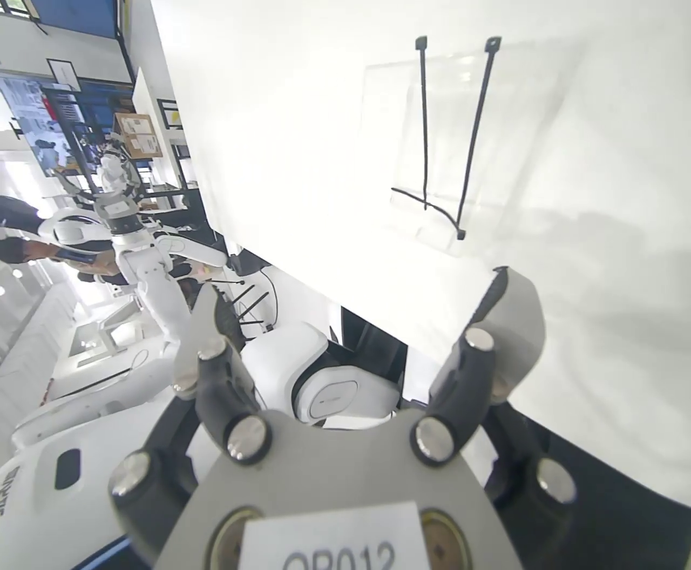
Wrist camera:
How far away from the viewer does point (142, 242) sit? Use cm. 59.5 centimeters
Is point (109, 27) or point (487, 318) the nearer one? point (487, 318)
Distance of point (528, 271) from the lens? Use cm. 14.8 centimeters
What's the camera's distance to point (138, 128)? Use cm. 146.8 centimeters
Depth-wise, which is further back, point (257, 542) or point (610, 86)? point (610, 86)
